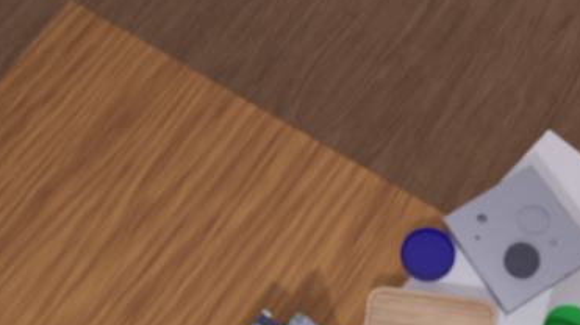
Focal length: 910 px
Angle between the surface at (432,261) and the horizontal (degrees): 0 deg
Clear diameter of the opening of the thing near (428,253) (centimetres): 6.7 centimetres
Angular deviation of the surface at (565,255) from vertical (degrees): 90 deg
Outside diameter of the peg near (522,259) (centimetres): 4.4 centimetres
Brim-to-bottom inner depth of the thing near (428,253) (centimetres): 1.1 centimetres
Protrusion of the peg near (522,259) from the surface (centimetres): 0.8 centimetres
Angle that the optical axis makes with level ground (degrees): 66 deg
